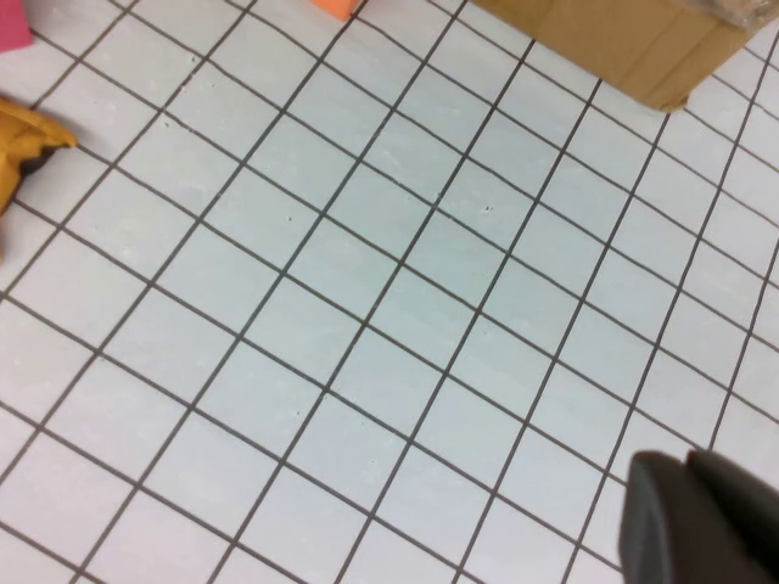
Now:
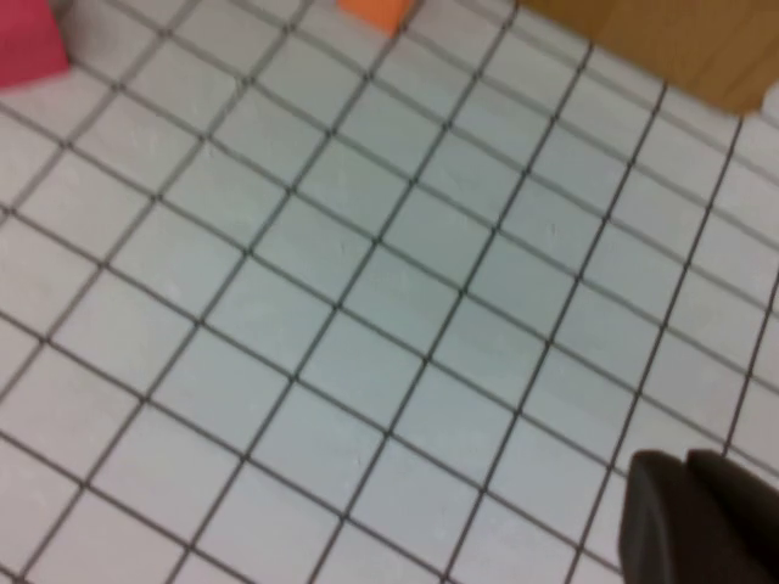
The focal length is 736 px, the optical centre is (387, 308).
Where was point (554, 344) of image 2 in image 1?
[484, 314]
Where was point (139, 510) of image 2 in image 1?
[90, 453]
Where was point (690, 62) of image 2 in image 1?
[620, 58]
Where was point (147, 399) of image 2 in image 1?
[100, 352]
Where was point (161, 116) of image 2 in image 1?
[120, 87]
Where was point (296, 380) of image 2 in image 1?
[242, 339]
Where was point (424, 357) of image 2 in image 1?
[362, 322]
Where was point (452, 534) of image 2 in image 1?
[381, 482]
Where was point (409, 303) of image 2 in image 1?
[350, 272]
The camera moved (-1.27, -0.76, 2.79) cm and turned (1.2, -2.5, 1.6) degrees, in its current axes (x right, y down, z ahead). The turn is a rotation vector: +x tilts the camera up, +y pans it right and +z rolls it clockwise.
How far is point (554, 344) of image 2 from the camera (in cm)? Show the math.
Same point in image 1: (484, 314)
Lens distortion: small
Without the rotation = (484, 314) rotated by (-1.2, 2.5, -1.6) degrees = (517, 326)
Shift in x = 517 − 554 = -37 px
Pixels from centre = 517 − 387 = 130 px
Depth = (focal length × move right − pixels from centre × move ahead) ÷ shift = (736 × (-1.27) − 130 × 2.79) ÷ (-37) = (-934.72 − 362.7) ÷ (-37) = -1297.42 ÷ (-37) = 35.1 cm
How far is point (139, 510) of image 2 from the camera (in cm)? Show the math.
Same point in image 1: (90, 453)
Lens distortion: small
Without the rotation = (90, 453) rotated by (-1.2, 2.5, -1.6) degrees = (130, 474)
Shift in y = 474 − 510 = -36 px
Pixels from centre = 474 − 308 = 166 px
Depth = (focal length × move down − pixels from centre × move ahead) ÷ shift = (736 × (-0.76) − 166 × 2.79) ÷ (-36) = (-559.36 − 463.14) ÷ (-36) = -1022.5 ÷ (-36) = 28.4 cm
